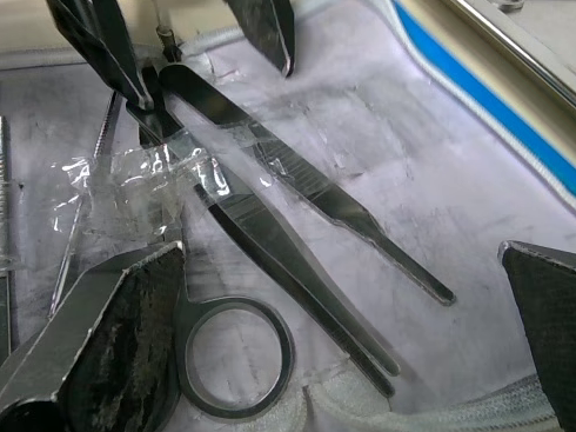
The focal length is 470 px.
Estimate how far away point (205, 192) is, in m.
0.122
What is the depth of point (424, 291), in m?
0.108
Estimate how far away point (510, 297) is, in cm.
10.6
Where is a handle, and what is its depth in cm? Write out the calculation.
Pixel: (193, 314)
Edge pixels: (223, 418), (240, 297)
Span in pixels = √((240 − 223)² + (418 − 297)²) = 122 px
Actual span ≈ 2.6 cm
Distance from the camera = focal length × actual span ÷ span in pixels = 470 × 2.6 ÷ 122 = 10.0 cm
